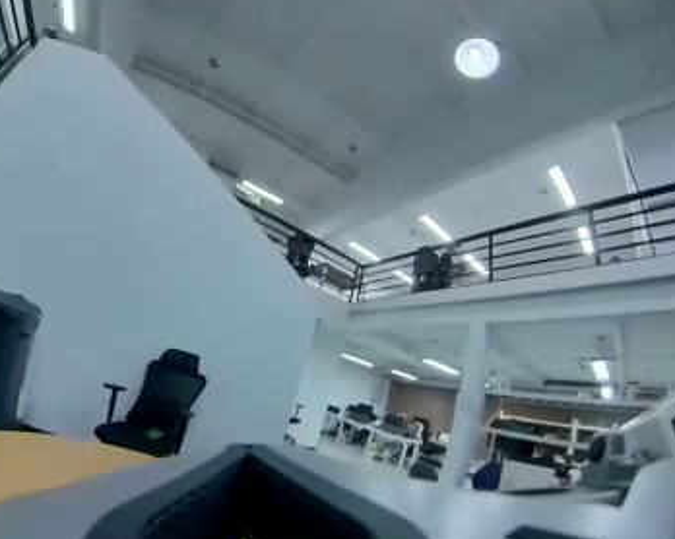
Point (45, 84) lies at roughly 152 cm from the camera.
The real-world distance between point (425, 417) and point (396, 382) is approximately 124 cm.
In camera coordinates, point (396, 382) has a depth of 796 cm.
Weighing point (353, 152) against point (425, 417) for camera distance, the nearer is point (353, 152).
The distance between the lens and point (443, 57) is 390 cm.
